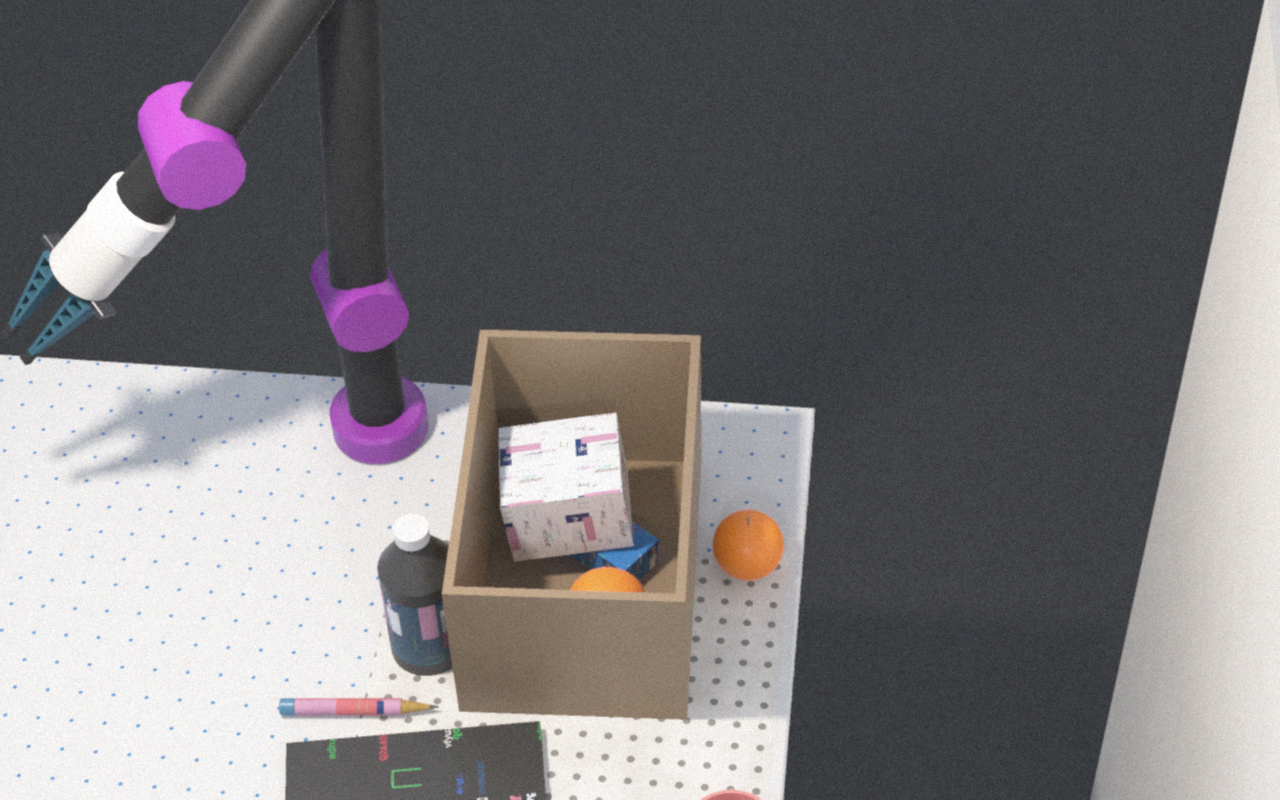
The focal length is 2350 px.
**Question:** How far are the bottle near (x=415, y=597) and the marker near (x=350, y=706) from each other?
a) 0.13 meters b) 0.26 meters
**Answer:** a)

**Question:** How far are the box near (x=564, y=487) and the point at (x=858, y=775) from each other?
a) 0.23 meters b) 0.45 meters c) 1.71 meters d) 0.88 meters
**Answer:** d)

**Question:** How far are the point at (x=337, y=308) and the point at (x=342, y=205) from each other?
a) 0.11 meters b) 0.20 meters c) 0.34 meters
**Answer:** a)

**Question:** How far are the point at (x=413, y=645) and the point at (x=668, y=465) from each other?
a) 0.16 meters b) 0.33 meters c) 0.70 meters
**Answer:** b)

